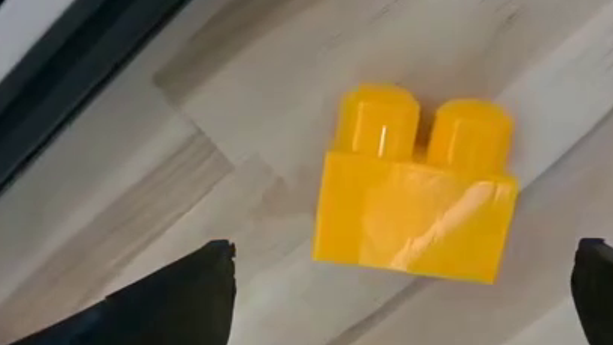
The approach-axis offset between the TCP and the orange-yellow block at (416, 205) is 5.0 cm.
